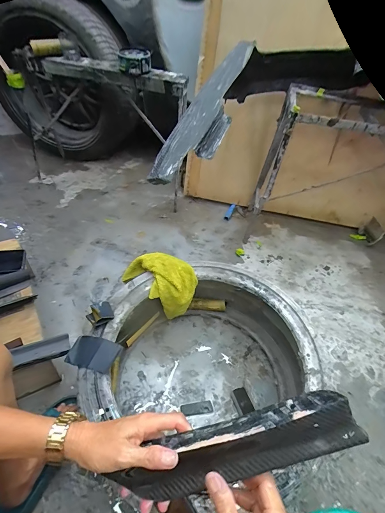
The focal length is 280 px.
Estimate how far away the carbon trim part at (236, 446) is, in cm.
30.3
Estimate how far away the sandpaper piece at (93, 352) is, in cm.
63.9
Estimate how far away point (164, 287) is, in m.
0.779
